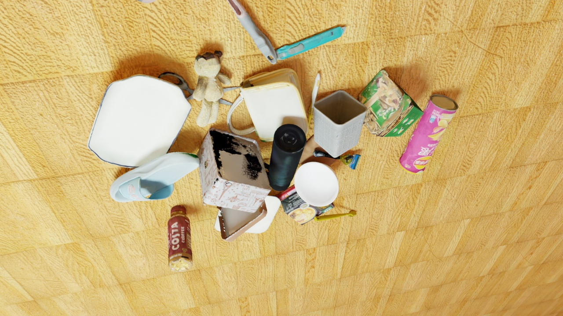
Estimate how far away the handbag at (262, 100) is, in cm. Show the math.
Edges: (226, 116), (307, 116)
Real size across the view: about 17.4 cm
Size in pixels = 307 - 226 = 81 px
Focal length: about 400 px
Depth = focal length * real size / size in pixels = 400 * 17.4 / 81 = 85.9 cm
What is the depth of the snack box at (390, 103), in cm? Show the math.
Edges: (364, 87), (405, 131)
Real size across the view: about 13.5 cm
Size in pixels = sqrt((405 - 364)^2 + (131 - 87)^2) = 60 px
Depth = focal length * real size / size in pixels = 400 * 13.5 / 60 = 90.0 cm
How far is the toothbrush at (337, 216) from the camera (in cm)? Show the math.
Edges: (313, 219), (356, 212)
Real size across the view: about 12.7 cm
Size in pixels = sqrt((356 - 313)^2 + (219 - 212)^2) = 44 px
Depth = focal length * real size / size in pixels = 400 * 12.7 / 44 = 115.5 cm
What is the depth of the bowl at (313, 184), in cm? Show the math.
Edges: (294, 184), (338, 184)
Real size across the view: about 11.3 cm
Size in pixels = 338 - 294 = 44 px
Depth = focal length * real size / size in pixels = 400 * 11.3 / 44 = 102.7 cm
